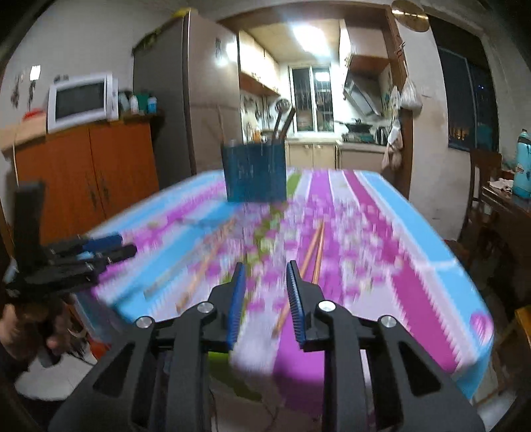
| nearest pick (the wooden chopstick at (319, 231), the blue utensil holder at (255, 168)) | the wooden chopstick |
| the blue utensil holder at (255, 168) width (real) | 14cm |
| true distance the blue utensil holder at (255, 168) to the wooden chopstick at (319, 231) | 20cm |
